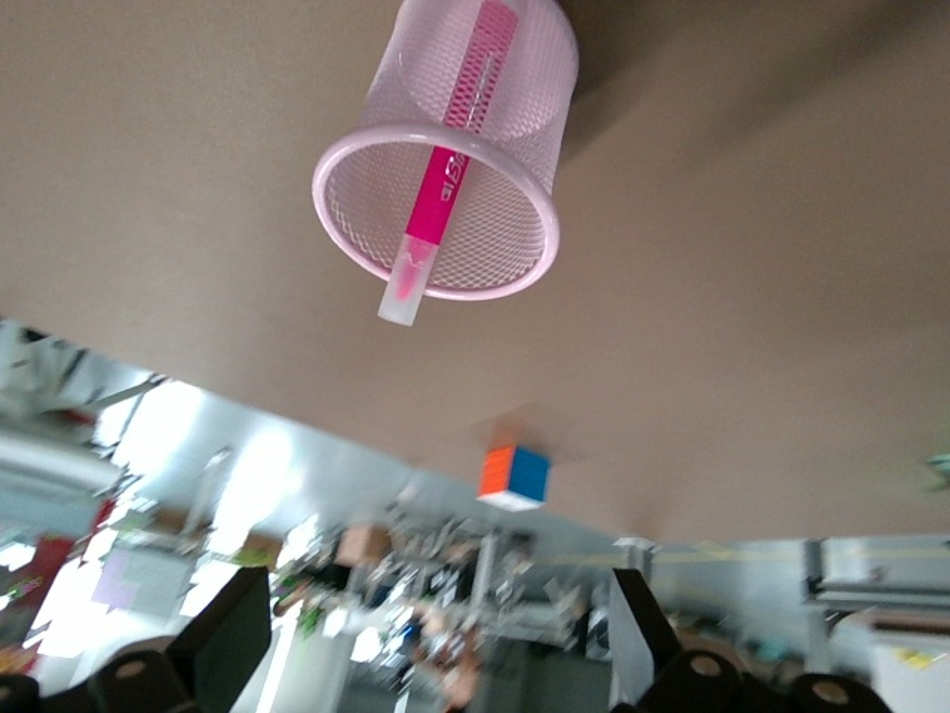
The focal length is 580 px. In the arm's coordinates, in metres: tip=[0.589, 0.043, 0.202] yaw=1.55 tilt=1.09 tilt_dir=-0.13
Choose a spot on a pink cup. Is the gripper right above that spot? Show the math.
Pink cup: at (520, 89)
Spot straight below the gripper: (547, 74)
Error right in the picture ≈ -0.004 m
Error up in the picture ≈ 0.042 m, ignoring height (the point only appears below the landing spot because of the viewpoint)
Picture right, in the arm's axes = (cos(yaw), sin(yaw)) = (cos(1.55), sin(1.55)) = (0.021, 1.000)
Picture up, in the arm's axes = (-sin(yaw), cos(yaw)) = (-1.000, 0.021)
Move = error right · picture right + error up · picture up = -0.004 · (0.021, 1.000) + 0.042 · (-1.000, 0.021) = (-0.042, -0.003) m
Goal = tip + move = (0.589, 0.043) + (-0.042, -0.003) = (0.547, 0.040) m
Length of the move = √((-0.042)² + (-0.003)²) = 0.042 m
Lined up (within 0.02 m)? 0.042 ≥ 0.02, so no
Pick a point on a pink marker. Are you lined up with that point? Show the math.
Pink marker: at (444, 199)
Spot straight below the gripper: (547, 74)
Error right in the picture ≈ -0.029 m
Error up in the picture ≈ -0.002 m
Picture right, in the arm's axes = (cos(yaw), sin(yaw)) = (cos(1.55), sin(1.55)) = (0.021, 1.000)
Picture up, in the arm's axes = (-sin(yaw), cos(yaw)) = (-1.000, 0.021)
Move = error right · picture right + error up · picture up = -0.029 · (0.021, 1.000) + (-0.002) · (-1.000, 0.021) = (0.001, -0.029) m
Goal = tip + move = (0.589, 0.043) + (0.001, -0.029) = (0.590, 0.014) m
Length of the move = √(0.001² + (-0.029)²) = 0.029 m
Lined up (within 0.02 m)? 0.029 ≥ 0.02, so no
